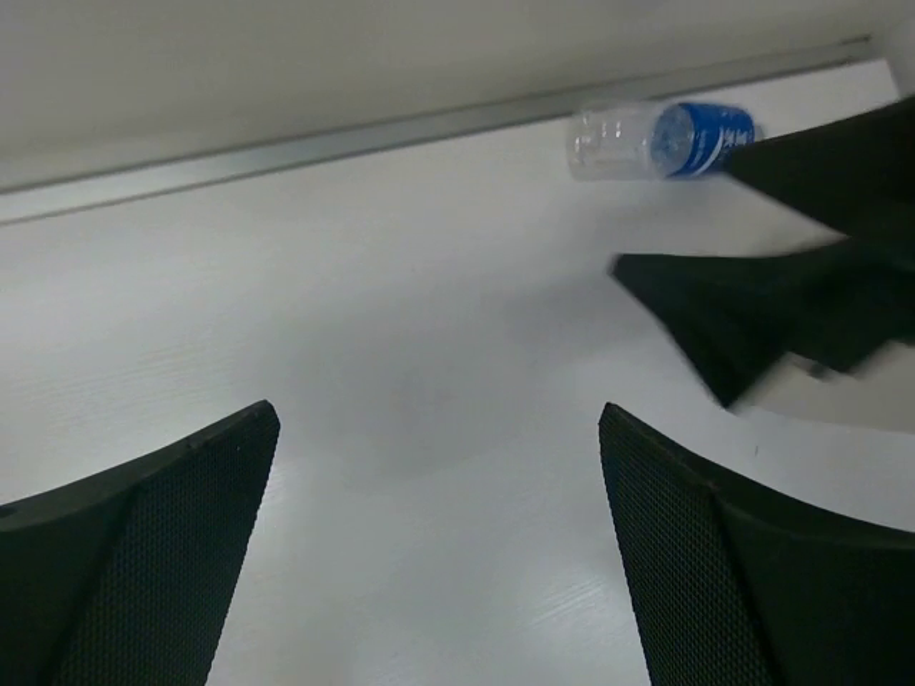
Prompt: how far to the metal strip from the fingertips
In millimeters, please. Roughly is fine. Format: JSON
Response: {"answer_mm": 385}

